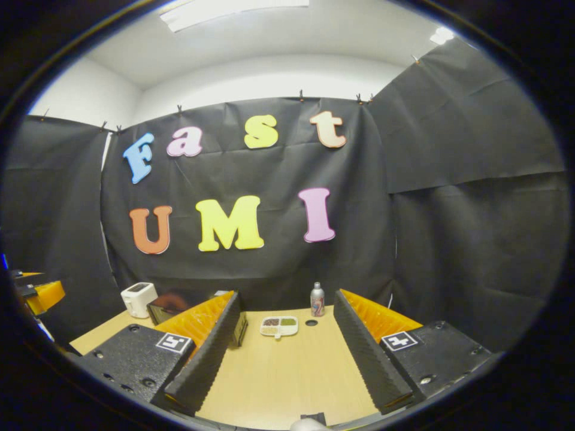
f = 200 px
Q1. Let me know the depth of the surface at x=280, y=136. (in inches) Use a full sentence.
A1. The surface at x=280, y=136 has a depth from the camera of 42.7 in.

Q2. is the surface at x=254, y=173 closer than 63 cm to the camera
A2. no

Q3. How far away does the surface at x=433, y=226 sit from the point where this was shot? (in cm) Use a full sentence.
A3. The surface at x=433, y=226 lies at roughly 65.7 cm from the camera.

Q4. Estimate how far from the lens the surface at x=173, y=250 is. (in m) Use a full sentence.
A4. The surface at x=173, y=250 appears at a camera distance of 0.918 m.

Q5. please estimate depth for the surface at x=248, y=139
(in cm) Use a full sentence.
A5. From the viewpoint of this photo, the surface at x=248, y=139 is 107.6 cm away.

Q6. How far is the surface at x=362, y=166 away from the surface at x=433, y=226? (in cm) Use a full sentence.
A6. The distance from the surface at x=362, y=166 to the surface at x=433, y=226 is 57.1 cm.

